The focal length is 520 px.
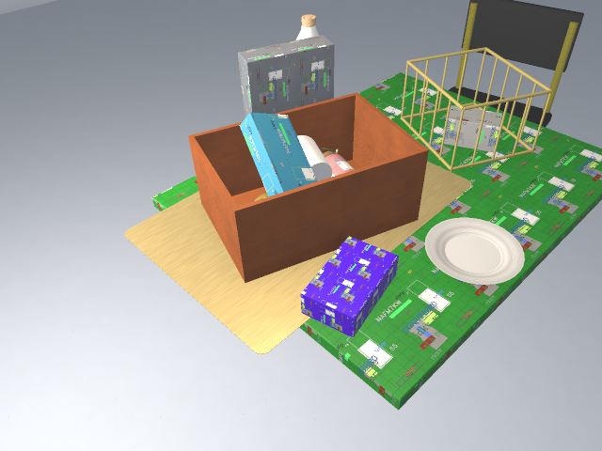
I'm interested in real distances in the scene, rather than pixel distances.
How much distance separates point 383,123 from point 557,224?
1.336ft

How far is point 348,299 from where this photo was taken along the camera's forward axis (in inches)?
32.97

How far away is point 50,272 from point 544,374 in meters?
1.904

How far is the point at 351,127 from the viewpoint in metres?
1.163

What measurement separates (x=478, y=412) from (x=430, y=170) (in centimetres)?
86.4

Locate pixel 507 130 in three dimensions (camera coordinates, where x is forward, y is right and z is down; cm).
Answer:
(129.5, 52.2, -24.1)

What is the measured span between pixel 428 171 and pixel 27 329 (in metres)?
1.566

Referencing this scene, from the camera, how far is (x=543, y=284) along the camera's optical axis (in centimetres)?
199.4

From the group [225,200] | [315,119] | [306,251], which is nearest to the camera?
[225,200]

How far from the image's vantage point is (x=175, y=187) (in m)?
1.167

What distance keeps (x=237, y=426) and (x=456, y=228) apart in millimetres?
982

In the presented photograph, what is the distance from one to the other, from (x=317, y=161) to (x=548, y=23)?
1.432m

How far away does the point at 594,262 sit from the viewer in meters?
2.072

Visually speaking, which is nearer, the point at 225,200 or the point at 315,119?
the point at 225,200

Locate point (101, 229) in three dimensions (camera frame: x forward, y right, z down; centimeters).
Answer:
(231.4, -89.1, 1.9)

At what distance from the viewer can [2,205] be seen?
246.9cm

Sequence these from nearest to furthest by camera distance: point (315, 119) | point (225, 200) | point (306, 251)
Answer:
point (225, 200)
point (306, 251)
point (315, 119)

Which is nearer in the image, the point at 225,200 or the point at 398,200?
the point at 225,200

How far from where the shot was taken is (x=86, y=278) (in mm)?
2091

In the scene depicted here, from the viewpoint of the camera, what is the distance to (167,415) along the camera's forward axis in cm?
163.1

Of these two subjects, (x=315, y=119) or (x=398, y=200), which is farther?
(x=315, y=119)

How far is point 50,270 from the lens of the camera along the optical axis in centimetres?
213.3

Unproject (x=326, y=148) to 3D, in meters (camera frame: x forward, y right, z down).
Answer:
(1.126, 0.057, -0.168)
